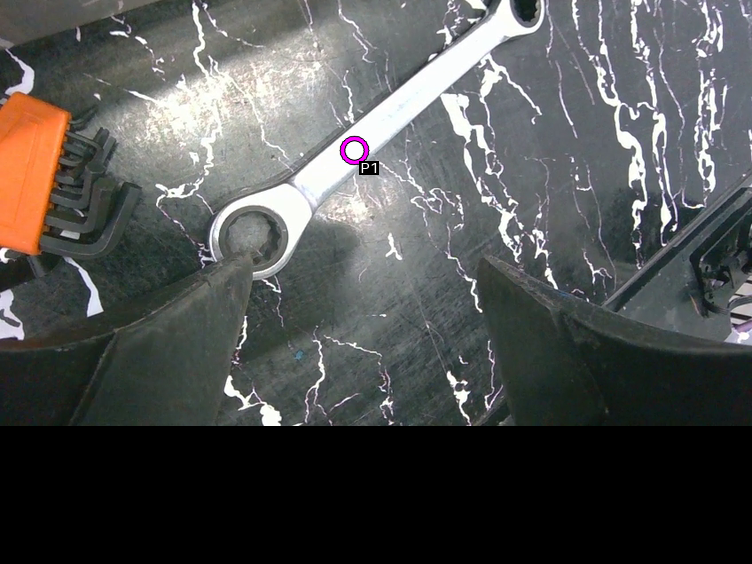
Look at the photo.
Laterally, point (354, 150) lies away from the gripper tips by 4 mm left.
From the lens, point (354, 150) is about 185 mm away.
